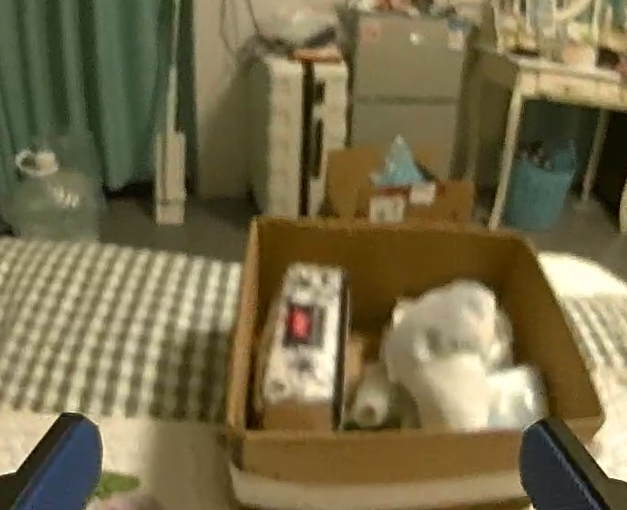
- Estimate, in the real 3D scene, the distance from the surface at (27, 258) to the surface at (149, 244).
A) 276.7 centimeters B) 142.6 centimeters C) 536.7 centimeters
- B)
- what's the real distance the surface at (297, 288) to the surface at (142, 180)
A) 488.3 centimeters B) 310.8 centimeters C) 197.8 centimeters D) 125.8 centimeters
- C)
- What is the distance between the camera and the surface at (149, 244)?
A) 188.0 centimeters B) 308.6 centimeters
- A)
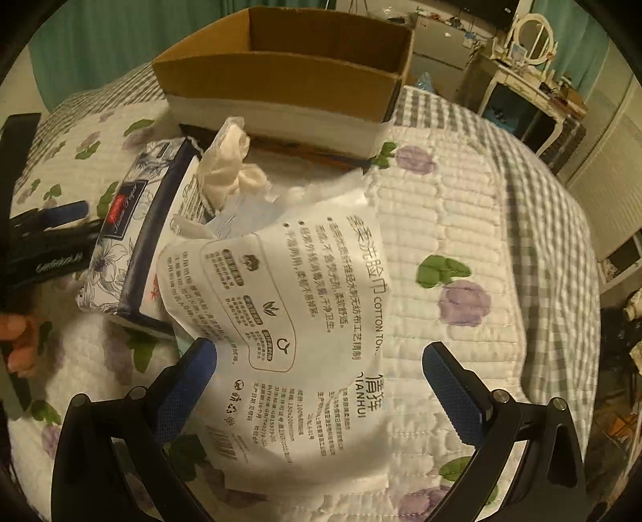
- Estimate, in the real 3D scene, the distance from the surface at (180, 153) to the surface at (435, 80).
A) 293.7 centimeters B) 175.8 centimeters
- B)
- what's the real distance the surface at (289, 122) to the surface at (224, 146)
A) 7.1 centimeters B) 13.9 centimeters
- A)
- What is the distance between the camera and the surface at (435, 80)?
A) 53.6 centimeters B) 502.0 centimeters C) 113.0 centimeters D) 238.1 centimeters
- C)
